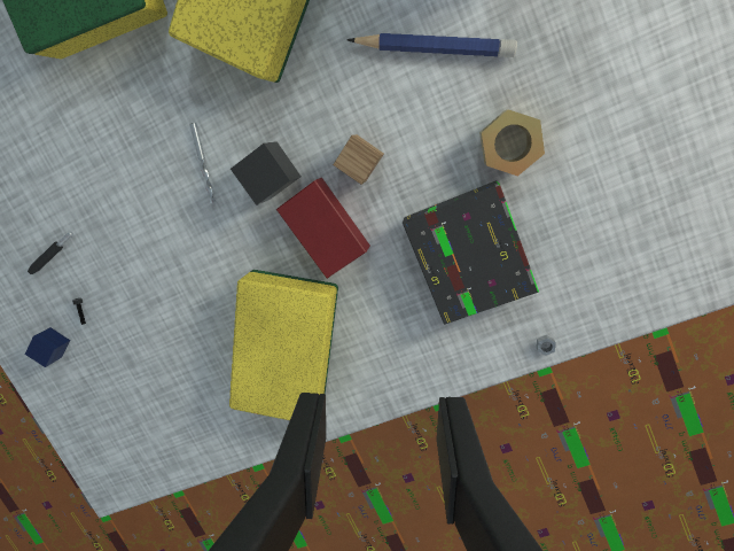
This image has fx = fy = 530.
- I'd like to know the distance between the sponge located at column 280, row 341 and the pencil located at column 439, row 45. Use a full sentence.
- Taking depth into account, the sponge located at column 280, row 341 and the pencil located at column 439, row 45 are 24.0cm apart.
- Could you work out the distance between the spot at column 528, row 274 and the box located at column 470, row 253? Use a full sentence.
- The 3D distance between the spot at column 528, row 274 and the box located at column 470, row 253 comes to 4.3cm.
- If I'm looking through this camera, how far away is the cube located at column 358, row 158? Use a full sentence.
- The cube located at column 358, row 158 appears at a camera distance of 36.5cm.
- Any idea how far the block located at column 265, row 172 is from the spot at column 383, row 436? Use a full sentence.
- Measured point to point, the block located at column 265, row 172 and the spot at column 383, row 436 are 129.2cm apart.
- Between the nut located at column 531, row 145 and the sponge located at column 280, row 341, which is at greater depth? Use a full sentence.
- Of the two, the nut located at column 531, row 145 and the sponge located at column 280, row 341, the farther is the sponge.
